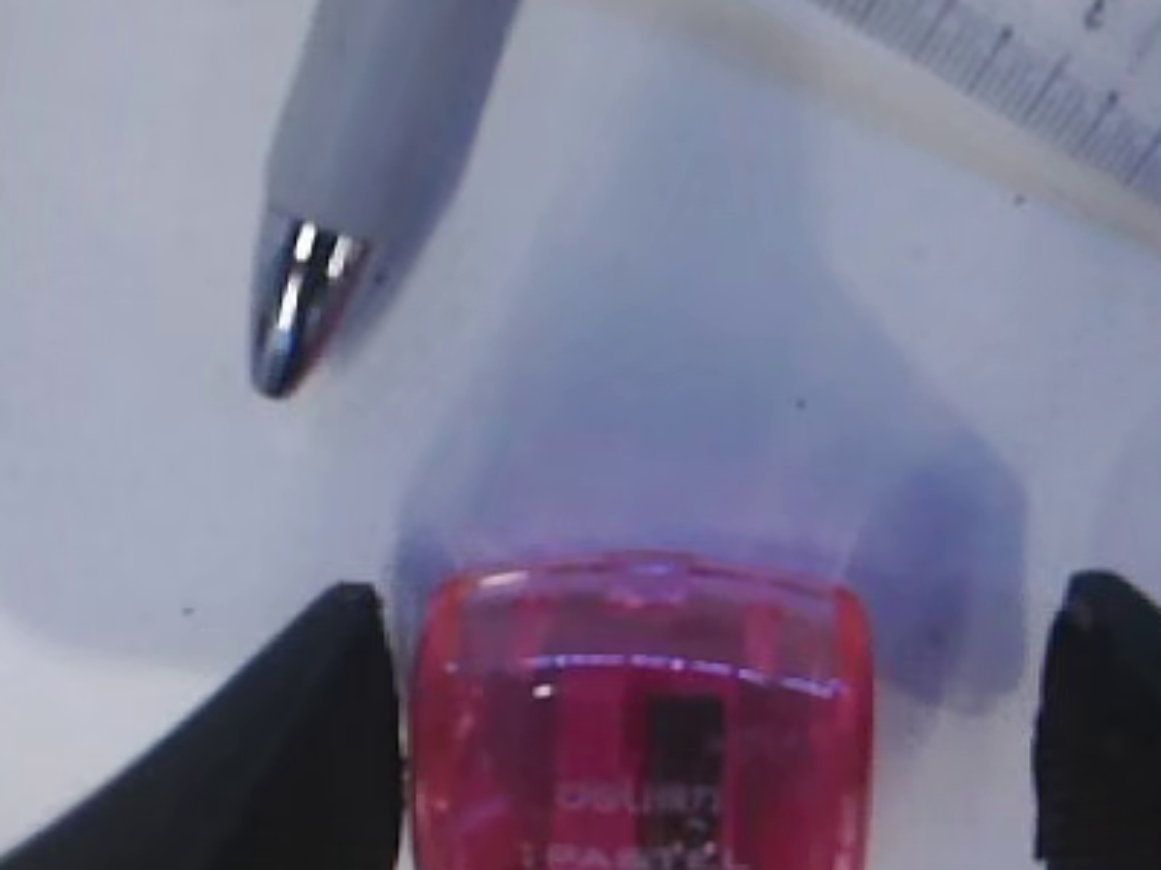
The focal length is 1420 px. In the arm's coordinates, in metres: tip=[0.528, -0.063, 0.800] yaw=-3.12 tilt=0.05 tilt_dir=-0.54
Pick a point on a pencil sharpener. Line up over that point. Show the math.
Pencil sharpener: at (641, 725)
Spot straight below the gripper: (708, 619)
Error right in the picture ≈ -0.005 m
Error up in the picture ≈ -0.002 m
Picture right, in the arm's axes = (cos(yaw), sin(yaw)) = (cos(-3.12), sin(-3.12)) = (-1.000, -0.022)
Picture up, in the arm's axes = (-sin(yaw), cos(yaw)) = (0.022, -1.000)
Move = error right · picture right + error up · picture up = -0.005 · (-1.000, -0.022) + (-0.002) · (0.022, -1.000) = (0.005, 0.002) m
Target = tip + move = (0.528, -0.063) + (0.005, 0.002) = (0.533, -0.061) m
Length of the move = √(0.005² + 0.002²) = 0.005 m
Already lined up (within 0.02 m)? 0.005 < 0.02, so yes
